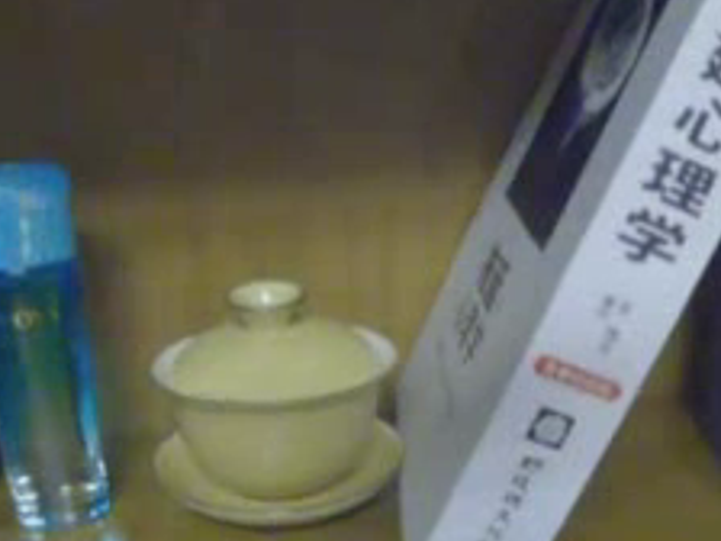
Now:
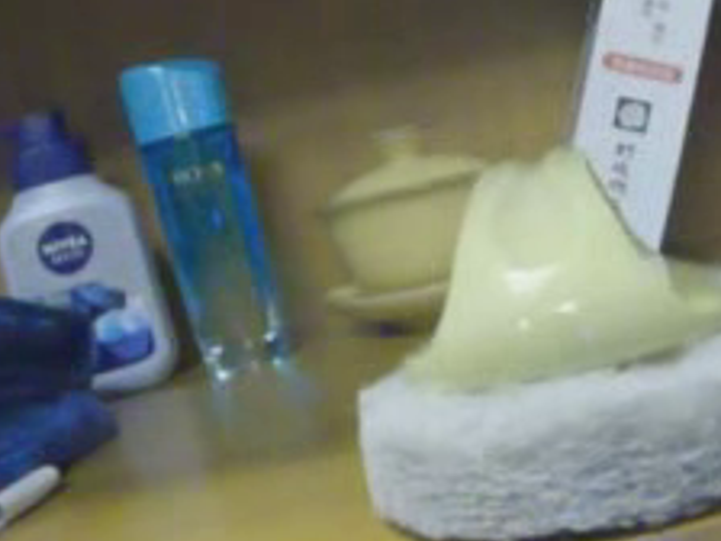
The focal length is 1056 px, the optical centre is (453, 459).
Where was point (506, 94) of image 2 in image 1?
[395, 214]
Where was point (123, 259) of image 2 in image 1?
out of view
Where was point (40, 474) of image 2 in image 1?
out of view
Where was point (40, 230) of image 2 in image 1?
out of view
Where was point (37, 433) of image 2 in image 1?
out of view
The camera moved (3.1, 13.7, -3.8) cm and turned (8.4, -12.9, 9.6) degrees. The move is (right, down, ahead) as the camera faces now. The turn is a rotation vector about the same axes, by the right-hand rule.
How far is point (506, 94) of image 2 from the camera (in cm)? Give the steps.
Same point in image 1: (395, 214)
Lens distortion: too large to triangulate
Depth by eye ≈ 45.1 cm
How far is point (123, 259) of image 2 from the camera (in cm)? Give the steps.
Same point in image 1: out of view, so can't triangulate
Depth by eye ≈ 40.3 cm
